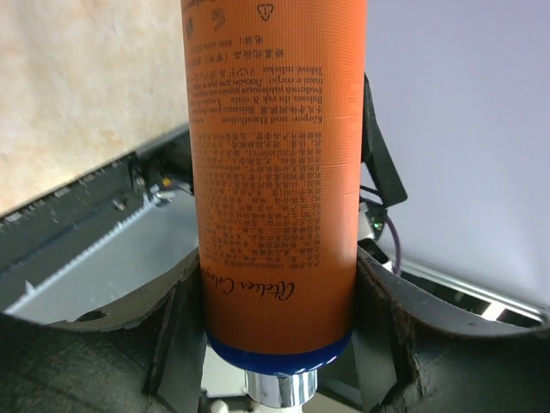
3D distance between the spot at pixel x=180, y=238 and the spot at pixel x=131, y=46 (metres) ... 0.466
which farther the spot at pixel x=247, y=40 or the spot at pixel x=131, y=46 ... spot at pixel x=131, y=46
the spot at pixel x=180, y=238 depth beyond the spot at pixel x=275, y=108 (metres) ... 0.732
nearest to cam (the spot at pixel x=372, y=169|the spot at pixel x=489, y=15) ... spot at pixel x=372, y=169
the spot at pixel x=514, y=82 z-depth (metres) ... 0.641
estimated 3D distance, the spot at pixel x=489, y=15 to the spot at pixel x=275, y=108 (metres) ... 0.725
